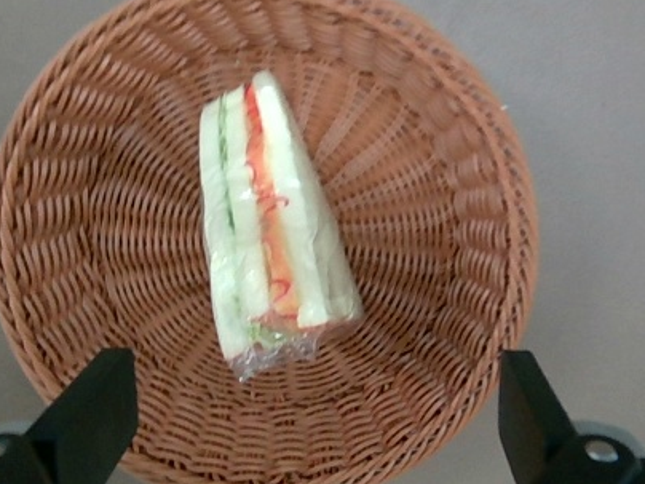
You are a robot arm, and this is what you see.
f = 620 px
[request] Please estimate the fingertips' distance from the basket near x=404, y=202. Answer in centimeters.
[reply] Around 20.7 cm
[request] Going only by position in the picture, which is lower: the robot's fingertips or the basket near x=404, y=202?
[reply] The robot's fingertips
